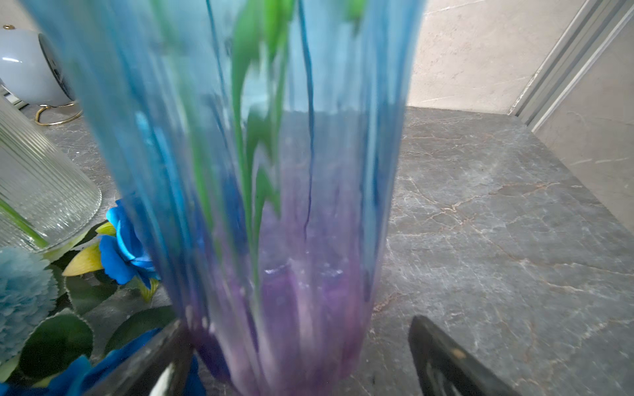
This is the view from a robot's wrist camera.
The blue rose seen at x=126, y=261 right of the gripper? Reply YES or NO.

NO

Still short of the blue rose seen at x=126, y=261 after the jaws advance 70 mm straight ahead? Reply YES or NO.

NO

